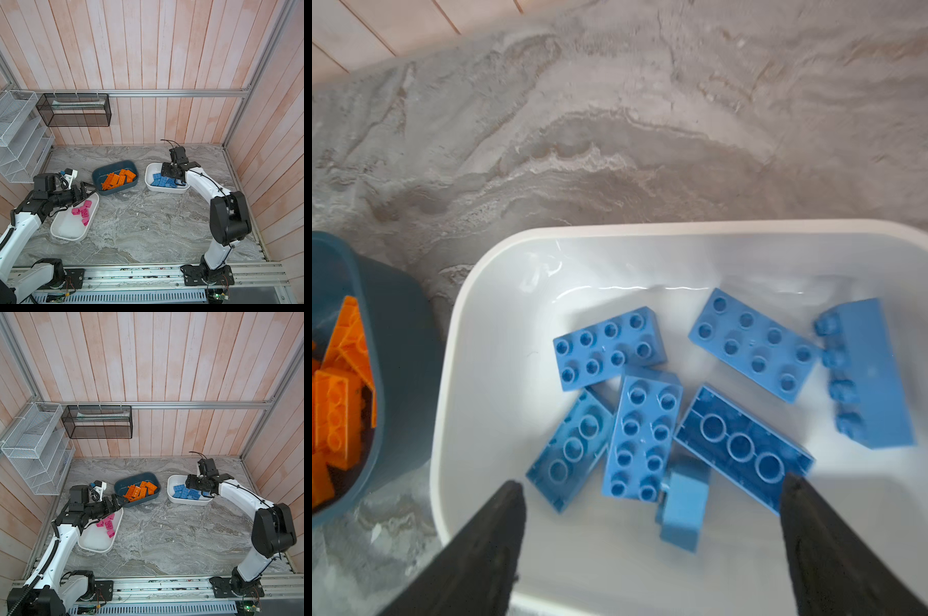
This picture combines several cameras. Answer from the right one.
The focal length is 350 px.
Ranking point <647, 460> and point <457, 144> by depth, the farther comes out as point <457, 144>.
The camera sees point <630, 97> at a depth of 25.2 cm.
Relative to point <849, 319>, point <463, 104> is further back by 14.3 cm.
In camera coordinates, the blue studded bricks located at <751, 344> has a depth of 18.1 cm.
